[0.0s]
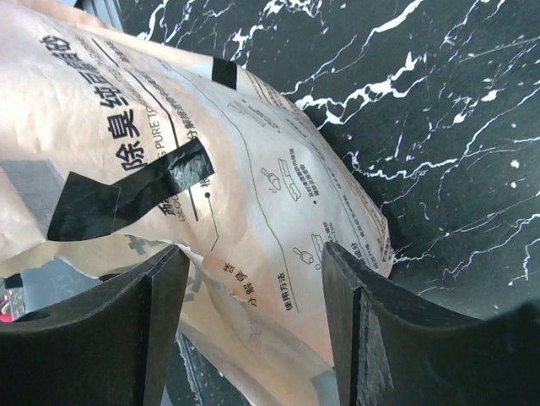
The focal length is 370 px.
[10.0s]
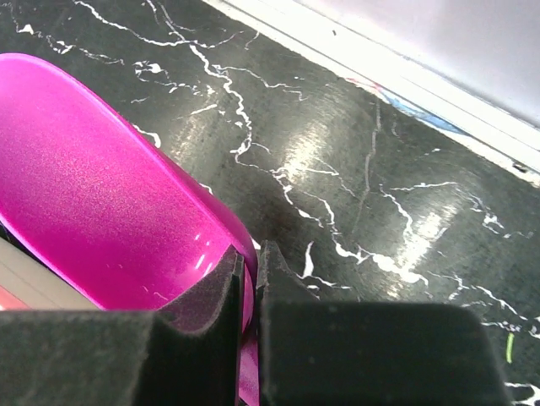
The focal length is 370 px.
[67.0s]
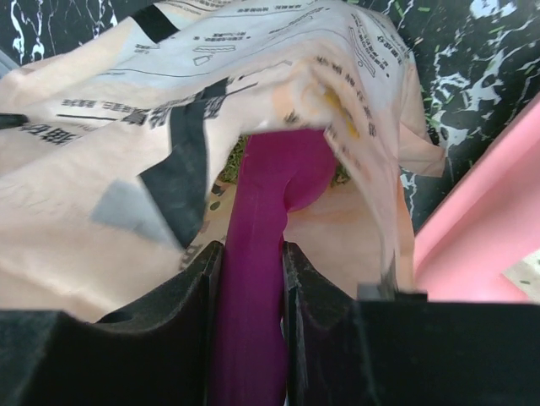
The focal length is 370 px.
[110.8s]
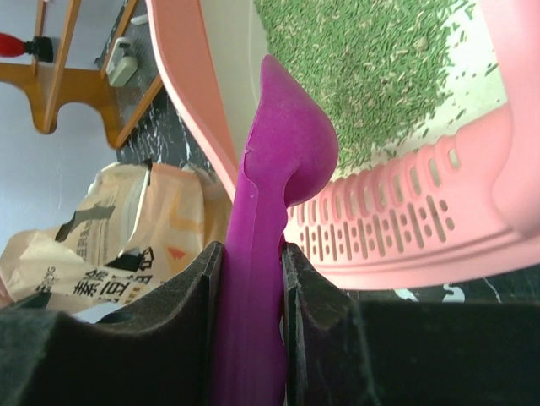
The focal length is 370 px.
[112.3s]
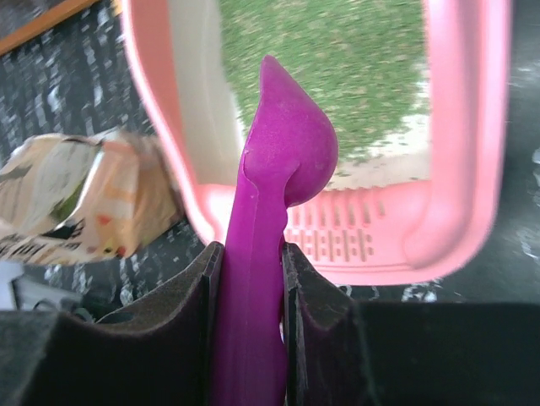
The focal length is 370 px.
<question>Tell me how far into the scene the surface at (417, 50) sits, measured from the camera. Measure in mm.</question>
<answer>310</answer>
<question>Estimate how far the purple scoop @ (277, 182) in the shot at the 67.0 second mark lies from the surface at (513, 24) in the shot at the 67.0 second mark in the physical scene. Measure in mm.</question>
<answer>194</answer>
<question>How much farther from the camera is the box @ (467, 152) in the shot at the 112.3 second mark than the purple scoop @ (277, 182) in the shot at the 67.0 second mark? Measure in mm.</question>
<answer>76</answer>
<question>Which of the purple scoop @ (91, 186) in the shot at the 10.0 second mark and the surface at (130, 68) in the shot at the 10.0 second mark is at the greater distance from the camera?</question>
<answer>surface at (130, 68) in the shot at the 10.0 second mark</answer>
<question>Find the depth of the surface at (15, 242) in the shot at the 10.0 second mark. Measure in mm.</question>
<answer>266</answer>
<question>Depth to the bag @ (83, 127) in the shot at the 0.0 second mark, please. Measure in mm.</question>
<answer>135</answer>
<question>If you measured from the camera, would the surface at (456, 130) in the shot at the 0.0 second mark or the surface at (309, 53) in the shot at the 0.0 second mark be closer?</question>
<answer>surface at (456, 130) in the shot at the 0.0 second mark</answer>
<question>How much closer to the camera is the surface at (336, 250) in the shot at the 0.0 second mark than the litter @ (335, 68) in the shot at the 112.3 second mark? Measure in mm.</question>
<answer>218</answer>
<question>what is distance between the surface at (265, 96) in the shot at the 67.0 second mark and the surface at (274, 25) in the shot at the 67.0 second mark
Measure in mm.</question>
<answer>81</answer>
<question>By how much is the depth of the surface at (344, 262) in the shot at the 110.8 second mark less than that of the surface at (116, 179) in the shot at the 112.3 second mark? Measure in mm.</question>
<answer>144</answer>
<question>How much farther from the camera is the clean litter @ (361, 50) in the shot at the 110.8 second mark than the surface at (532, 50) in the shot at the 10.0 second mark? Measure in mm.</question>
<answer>133</answer>
